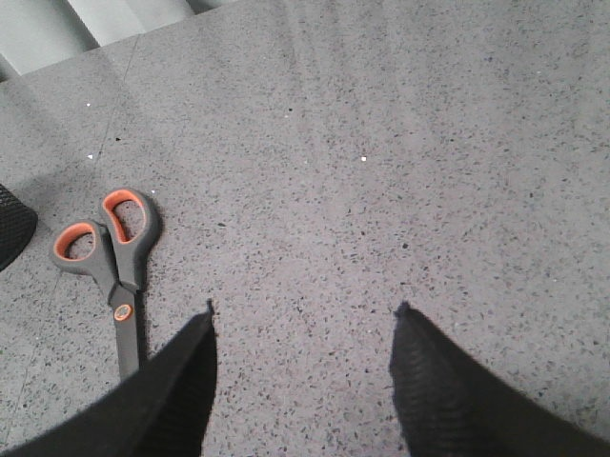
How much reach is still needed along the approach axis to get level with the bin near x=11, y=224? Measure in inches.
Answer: The axial distance from the jaws to the bin near x=11, y=224 is 9.7 inches.
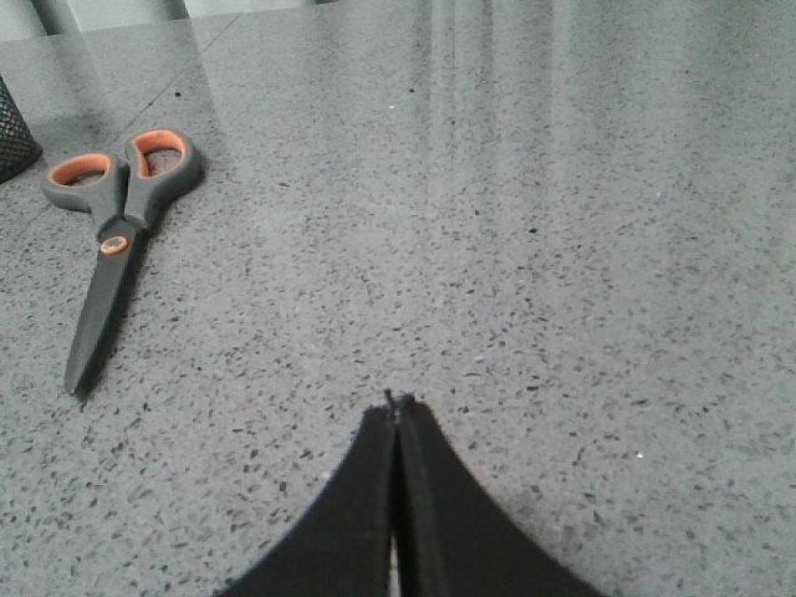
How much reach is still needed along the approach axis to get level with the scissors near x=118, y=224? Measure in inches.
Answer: The axial distance from the jaws to the scissors near x=118, y=224 is 6.6 inches.
